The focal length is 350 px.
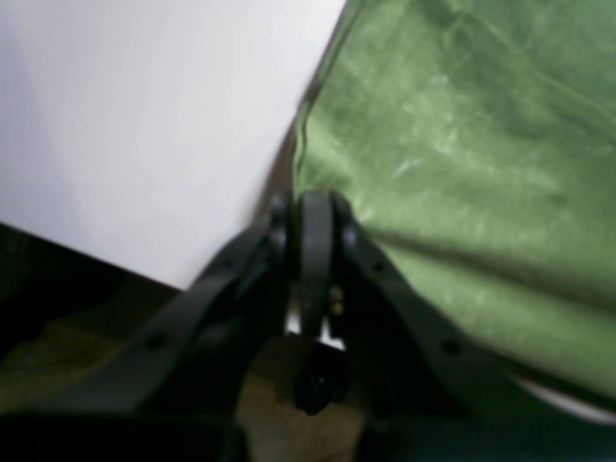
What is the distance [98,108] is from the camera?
0.441ft

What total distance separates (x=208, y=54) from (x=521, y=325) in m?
0.166

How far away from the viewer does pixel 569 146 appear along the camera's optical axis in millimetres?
143

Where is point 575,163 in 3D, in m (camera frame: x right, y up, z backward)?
(0.111, 0.028, -0.145)

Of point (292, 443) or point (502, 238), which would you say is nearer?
point (502, 238)

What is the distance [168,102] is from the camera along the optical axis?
136 millimetres

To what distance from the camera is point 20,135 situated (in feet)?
0.439

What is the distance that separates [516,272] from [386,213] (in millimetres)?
61

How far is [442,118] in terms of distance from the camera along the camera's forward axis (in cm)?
13.9

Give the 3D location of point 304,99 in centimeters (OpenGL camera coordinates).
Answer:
(-0.1, 5.2, -13.9)

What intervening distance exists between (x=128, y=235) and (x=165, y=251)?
0.017 m

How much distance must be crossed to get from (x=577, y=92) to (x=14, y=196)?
0.767 ft

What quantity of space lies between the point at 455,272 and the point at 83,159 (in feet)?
0.514

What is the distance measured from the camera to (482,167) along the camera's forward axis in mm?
141

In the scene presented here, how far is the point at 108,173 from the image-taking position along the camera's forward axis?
0.138 meters

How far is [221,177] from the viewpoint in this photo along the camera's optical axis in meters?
0.141

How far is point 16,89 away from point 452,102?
0.170 m

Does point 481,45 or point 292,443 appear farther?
point 292,443

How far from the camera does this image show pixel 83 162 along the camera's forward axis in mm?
137

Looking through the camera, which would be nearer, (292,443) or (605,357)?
(605,357)

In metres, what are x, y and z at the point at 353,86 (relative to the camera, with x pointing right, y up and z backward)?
(0.018, 0.057, -0.139)
